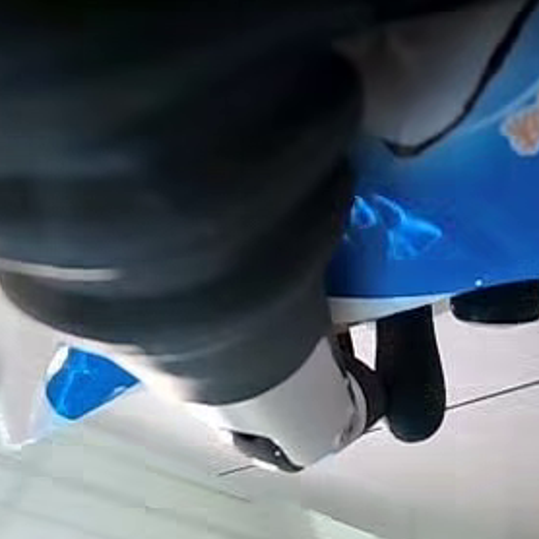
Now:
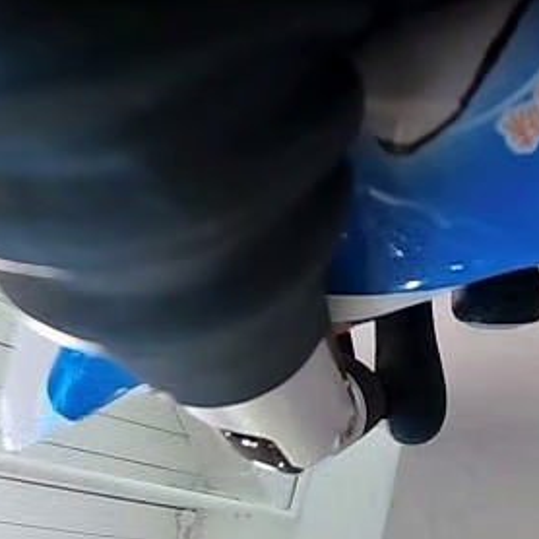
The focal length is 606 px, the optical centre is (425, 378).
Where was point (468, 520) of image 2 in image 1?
out of view
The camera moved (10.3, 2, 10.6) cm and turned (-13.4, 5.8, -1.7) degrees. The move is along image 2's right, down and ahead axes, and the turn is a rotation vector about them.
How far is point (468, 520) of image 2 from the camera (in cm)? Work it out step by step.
Same point in image 1: out of view, so can't triangulate
Depth ≈ 191.9 cm
